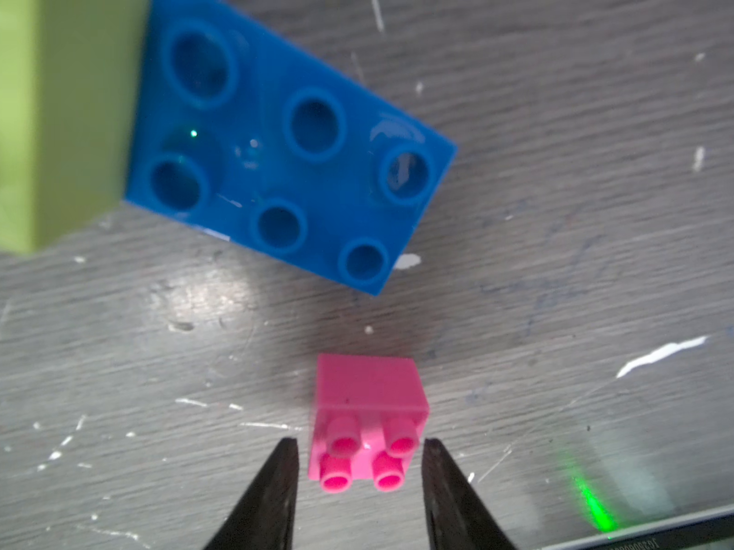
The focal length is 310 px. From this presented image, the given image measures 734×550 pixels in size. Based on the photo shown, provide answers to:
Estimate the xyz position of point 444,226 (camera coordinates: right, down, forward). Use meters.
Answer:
(0.020, -0.012, 0.082)

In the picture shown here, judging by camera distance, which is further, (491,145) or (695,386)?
(695,386)

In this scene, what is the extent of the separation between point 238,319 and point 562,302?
100mm

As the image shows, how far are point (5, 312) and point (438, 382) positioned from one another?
0.125 m

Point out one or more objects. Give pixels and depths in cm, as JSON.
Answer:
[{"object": "pink brick", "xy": [367, 409], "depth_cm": 8.3}, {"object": "blue brick", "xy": [286, 161], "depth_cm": 4.9}]

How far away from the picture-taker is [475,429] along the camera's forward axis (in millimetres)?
125

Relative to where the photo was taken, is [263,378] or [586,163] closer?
[586,163]

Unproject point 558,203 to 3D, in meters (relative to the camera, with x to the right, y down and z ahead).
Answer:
(0.051, -0.018, 0.082)

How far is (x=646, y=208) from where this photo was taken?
86 mm

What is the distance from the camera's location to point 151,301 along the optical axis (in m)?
0.082

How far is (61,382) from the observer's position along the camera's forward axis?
90 millimetres

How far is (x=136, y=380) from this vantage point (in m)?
0.093

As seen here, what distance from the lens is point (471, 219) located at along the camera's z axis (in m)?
0.082

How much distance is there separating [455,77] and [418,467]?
136mm

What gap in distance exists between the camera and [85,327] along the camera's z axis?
83 mm

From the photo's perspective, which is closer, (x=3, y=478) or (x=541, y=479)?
(x=3, y=478)

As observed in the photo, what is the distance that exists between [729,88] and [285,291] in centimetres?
11.9

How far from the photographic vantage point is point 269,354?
9.5 centimetres
